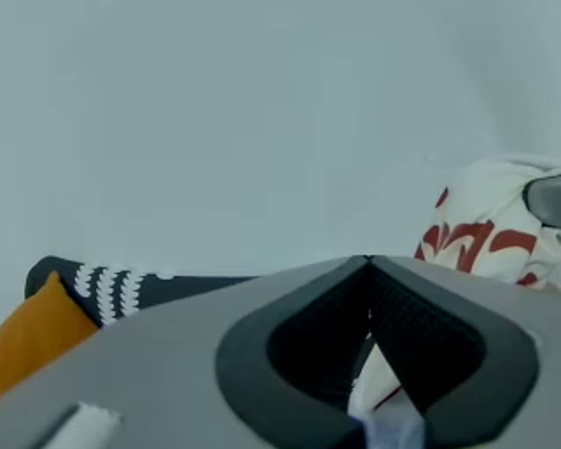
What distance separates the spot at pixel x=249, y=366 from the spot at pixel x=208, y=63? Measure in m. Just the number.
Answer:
0.548
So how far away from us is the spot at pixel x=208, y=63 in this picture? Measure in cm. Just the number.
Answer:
47.5
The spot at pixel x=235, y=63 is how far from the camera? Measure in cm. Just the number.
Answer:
47.4
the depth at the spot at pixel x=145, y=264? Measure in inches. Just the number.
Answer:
26.3
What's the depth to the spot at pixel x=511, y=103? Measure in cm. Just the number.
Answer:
46.3
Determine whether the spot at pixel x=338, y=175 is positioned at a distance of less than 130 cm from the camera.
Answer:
yep
